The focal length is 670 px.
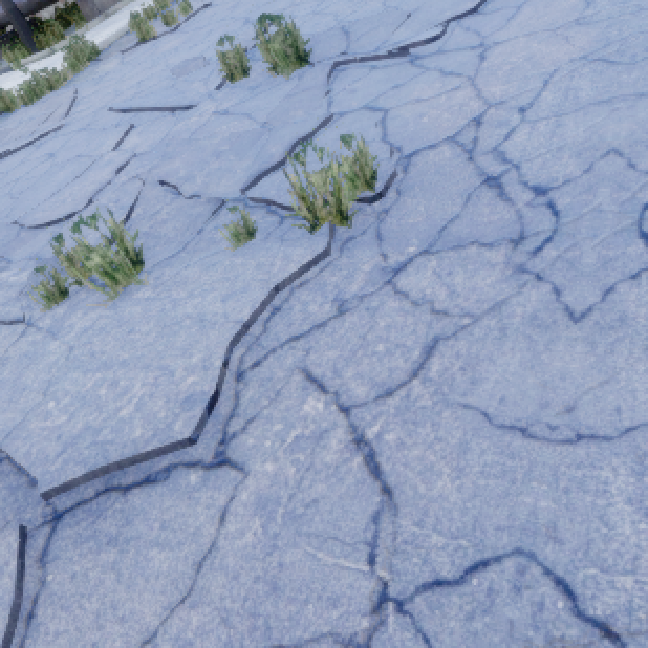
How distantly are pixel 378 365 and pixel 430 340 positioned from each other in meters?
0.21

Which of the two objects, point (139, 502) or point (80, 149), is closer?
point (139, 502)

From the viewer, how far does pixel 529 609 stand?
170 centimetres

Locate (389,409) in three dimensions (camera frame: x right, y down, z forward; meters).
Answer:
(0.21, 0.27, 2.33)

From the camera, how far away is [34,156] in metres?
7.21

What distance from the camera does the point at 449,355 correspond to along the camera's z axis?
239 cm

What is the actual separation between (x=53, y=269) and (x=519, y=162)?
2.71m

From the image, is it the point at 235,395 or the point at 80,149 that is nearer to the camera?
the point at 235,395

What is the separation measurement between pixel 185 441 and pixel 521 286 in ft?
4.40

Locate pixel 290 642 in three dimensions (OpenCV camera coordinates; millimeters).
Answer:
(-92, 814, 1883)

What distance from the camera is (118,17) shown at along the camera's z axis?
14.0 metres

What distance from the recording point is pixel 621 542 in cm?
172

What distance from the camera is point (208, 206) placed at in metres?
4.12

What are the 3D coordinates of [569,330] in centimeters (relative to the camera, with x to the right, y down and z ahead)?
(80, 1, 226)

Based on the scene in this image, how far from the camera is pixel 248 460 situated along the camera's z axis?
242cm

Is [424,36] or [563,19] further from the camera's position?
[424,36]

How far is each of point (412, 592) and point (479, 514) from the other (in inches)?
10.7

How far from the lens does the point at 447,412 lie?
7.28ft

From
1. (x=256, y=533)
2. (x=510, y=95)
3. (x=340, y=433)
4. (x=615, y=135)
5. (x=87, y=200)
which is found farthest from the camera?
(x=87, y=200)

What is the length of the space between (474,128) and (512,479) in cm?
218

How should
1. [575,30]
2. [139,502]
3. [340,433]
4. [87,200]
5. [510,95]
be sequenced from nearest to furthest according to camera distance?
[340,433] < [139,502] < [510,95] < [575,30] < [87,200]

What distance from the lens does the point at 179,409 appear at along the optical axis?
261 cm

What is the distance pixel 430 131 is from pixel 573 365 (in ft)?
6.57
